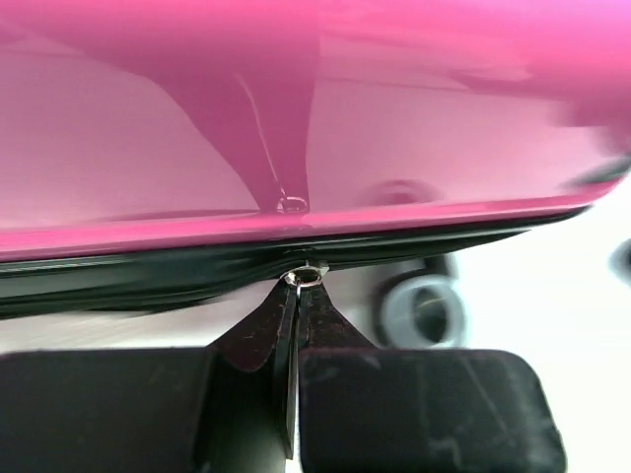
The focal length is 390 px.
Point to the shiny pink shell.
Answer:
(315, 148)

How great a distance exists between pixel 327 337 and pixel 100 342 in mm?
159

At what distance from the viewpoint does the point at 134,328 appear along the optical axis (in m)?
0.202

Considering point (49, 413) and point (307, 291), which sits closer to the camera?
point (49, 413)

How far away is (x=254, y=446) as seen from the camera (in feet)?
0.213

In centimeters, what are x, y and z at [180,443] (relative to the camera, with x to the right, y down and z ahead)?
(-1.3, 2.0, 3.7)

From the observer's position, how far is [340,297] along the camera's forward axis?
24.3 centimetres

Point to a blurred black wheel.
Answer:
[424,310]

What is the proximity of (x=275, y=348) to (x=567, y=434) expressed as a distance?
6.5 centimetres

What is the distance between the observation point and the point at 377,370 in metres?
0.033

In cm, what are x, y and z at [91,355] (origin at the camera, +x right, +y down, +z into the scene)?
(-2.0, 1.1, 3.4)

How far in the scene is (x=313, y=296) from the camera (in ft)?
0.390

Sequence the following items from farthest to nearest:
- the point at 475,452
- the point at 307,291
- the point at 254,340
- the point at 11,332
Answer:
the point at 11,332 → the point at 307,291 → the point at 254,340 → the point at 475,452

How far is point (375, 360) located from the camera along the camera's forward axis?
0.110ft

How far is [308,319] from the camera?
0.100m

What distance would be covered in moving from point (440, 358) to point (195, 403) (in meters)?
0.025

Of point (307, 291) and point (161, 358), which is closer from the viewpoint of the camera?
point (161, 358)

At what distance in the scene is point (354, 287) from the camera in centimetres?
24.5

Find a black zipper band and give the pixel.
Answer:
(148, 271)

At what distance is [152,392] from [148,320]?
0.192 metres
